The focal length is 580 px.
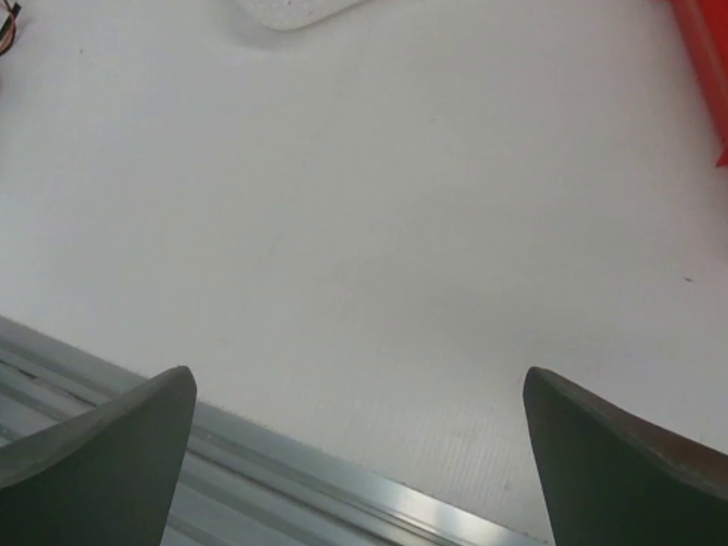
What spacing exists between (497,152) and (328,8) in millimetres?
203

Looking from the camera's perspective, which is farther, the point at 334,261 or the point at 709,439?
the point at 334,261

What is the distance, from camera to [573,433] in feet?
0.371

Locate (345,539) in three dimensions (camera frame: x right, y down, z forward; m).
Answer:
(-0.012, 0.171, 0.363)

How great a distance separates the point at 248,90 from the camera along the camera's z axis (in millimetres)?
520

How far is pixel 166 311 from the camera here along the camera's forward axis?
459 mm

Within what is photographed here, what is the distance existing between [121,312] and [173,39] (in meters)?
0.275

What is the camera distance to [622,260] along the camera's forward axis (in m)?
0.378

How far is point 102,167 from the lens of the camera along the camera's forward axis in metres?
0.535

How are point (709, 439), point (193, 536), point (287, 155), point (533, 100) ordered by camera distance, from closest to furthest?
point (709, 439), point (193, 536), point (533, 100), point (287, 155)

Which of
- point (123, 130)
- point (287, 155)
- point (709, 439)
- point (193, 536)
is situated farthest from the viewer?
point (123, 130)

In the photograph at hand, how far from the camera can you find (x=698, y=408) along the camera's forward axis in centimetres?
33.5

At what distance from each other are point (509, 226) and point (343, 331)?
0.137 meters

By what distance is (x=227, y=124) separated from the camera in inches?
20.14

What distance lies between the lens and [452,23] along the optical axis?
0.486m

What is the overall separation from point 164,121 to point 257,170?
4.63 inches

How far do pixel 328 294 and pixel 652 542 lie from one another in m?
0.351

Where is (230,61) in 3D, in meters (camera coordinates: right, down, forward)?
(-0.121, -0.190, 0.538)

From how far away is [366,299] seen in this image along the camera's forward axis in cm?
41.6

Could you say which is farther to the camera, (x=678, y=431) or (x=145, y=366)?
(x=145, y=366)

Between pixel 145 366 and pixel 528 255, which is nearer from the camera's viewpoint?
pixel 528 255

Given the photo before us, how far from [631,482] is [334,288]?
1.129 feet

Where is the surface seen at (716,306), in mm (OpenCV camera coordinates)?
(215, 21, 353)
